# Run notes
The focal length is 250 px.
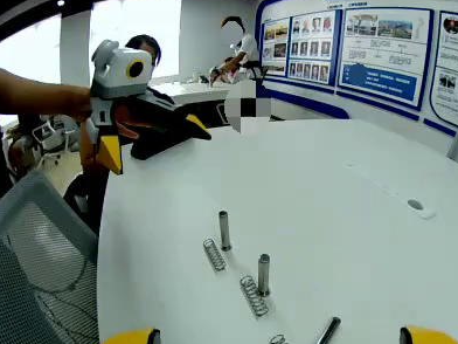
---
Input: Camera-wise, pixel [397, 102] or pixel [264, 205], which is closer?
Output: pixel [264, 205]
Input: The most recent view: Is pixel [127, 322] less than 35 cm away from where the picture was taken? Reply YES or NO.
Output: YES
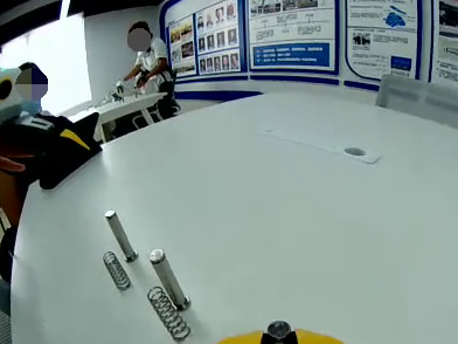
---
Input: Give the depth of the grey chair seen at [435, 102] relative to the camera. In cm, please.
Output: 66.0 cm
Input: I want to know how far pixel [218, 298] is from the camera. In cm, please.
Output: 18.0 cm
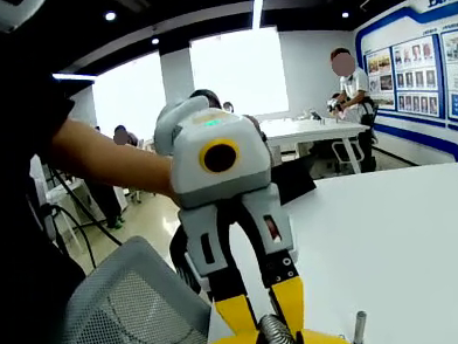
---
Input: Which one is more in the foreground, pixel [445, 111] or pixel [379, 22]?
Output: pixel [445, 111]
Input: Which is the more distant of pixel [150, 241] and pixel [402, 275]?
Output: pixel [150, 241]
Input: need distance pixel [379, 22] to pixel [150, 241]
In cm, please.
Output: 449.3 cm
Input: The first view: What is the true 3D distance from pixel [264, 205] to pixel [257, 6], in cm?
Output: 507.3 cm
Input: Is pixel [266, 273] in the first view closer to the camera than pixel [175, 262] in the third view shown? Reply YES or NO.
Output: YES
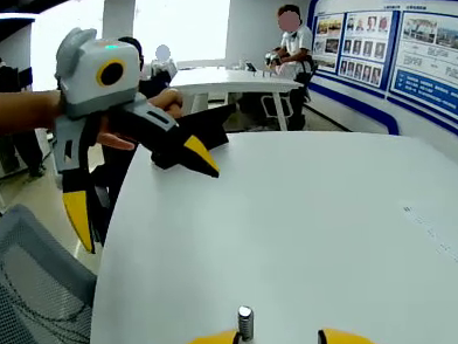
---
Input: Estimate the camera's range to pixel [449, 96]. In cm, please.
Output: 149.4 cm
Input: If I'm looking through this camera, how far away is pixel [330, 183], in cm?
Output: 51.5 cm
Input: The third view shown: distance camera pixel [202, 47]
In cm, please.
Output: 439.0 cm
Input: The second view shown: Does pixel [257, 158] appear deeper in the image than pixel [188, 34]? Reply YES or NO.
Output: NO
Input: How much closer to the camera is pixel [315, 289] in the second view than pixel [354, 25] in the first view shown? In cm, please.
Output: 205.1 cm
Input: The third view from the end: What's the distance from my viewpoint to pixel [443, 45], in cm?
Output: 115.3 cm
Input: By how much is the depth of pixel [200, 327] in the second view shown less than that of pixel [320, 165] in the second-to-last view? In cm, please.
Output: 258.2 cm
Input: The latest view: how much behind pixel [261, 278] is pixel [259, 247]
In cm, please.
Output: 5.2 cm
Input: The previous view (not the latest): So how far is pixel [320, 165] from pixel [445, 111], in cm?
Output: 169.7 cm
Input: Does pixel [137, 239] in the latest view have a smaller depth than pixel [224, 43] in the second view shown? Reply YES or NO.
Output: YES
